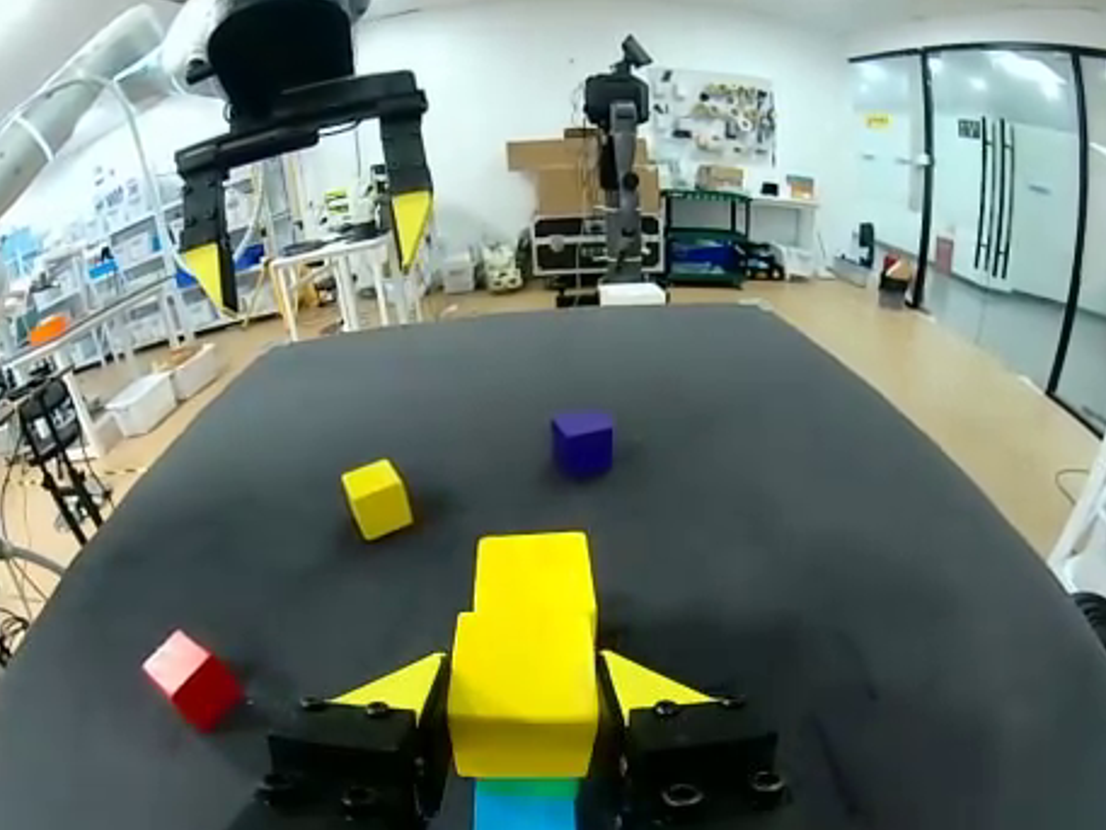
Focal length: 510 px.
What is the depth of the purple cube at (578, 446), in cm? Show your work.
Physical size ≈ 3.8 cm
Edge pixels: (553, 446), (613, 446)
Apparent size = 613 - 553 = 60 px
Distance = focal length × physical size / apparent size = 510 × 3.8 / 60 = 32.3 cm
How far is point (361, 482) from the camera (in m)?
0.280
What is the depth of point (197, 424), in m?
0.442
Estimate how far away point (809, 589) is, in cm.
22.6
